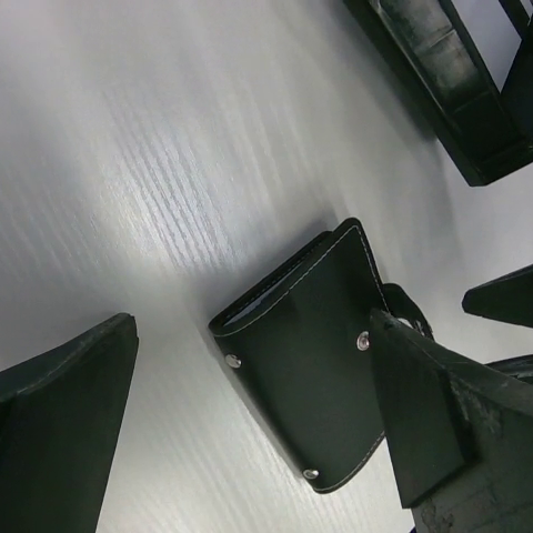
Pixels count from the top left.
[request] Work out how far the black stitched case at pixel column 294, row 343 is from the camera's viewpoint.
[reply] About 17.5 cm.
[request] Looking at the image, does the black stitched case sit to the right of the end effector? Answer yes or no.
[reply] Yes
